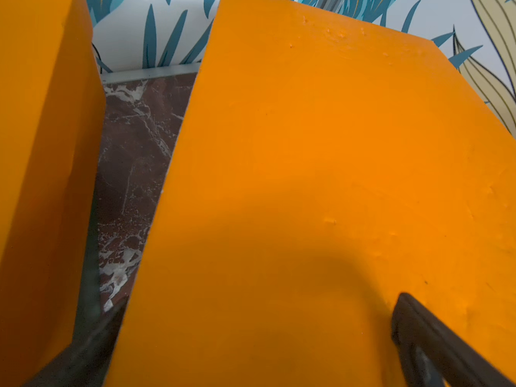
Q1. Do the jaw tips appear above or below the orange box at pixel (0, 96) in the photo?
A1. Below

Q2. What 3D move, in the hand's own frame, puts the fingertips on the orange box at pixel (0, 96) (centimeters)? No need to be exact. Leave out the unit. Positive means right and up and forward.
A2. (-12, 6, 5)

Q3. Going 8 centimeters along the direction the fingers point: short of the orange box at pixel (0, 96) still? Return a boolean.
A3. False

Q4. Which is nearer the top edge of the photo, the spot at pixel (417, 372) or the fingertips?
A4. The fingertips

